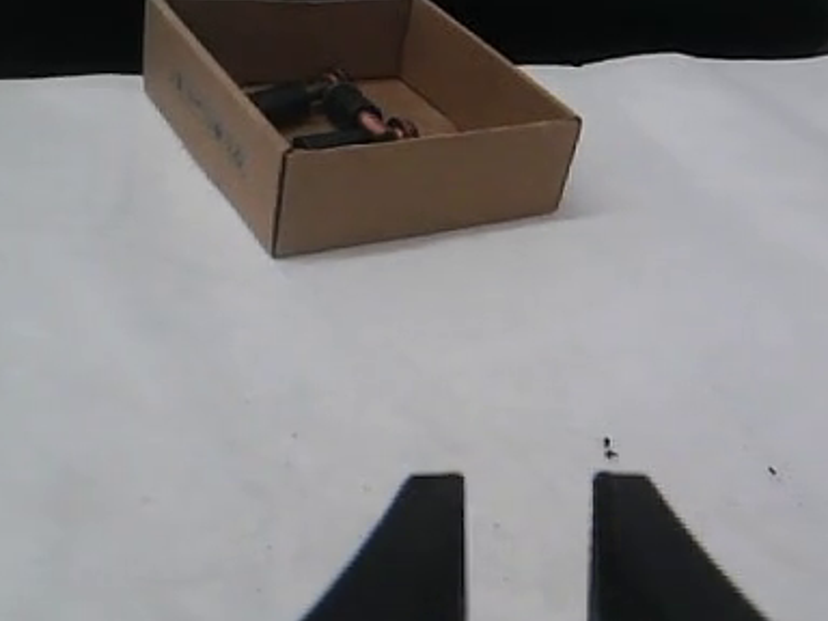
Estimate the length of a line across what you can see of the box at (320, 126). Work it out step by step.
Real size ≈ 18.5 cm
Edge pixels: (171, 126), (581, 126)
Size in pixels = 581 - 171 = 410 px
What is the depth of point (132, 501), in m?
0.307
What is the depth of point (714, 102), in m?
0.670
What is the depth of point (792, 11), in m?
0.850
